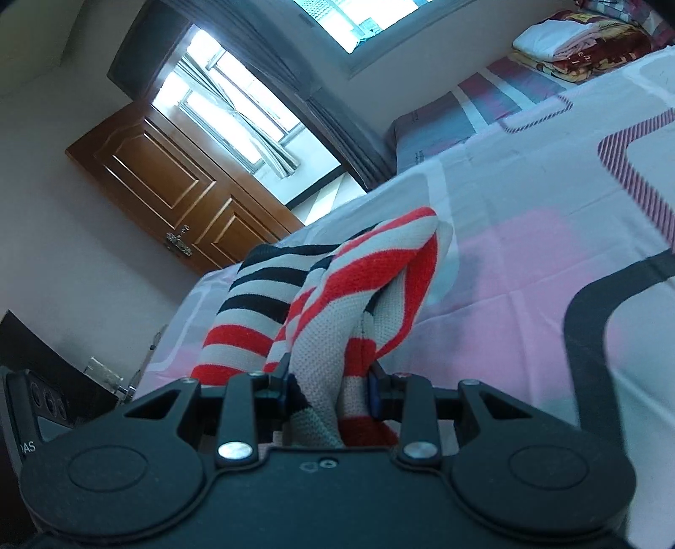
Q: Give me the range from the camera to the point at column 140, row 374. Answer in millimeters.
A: Around 1365 millimeters.
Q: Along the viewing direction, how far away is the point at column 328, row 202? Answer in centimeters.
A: Around 325.3 centimeters.
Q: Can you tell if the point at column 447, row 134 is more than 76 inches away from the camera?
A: No.
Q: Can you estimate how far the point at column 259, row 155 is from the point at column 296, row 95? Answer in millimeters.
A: Around 2305 millimeters.
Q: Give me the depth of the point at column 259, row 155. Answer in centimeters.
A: Around 361.9 centimeters.
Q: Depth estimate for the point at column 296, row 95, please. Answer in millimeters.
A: Around 1504 millimeters.
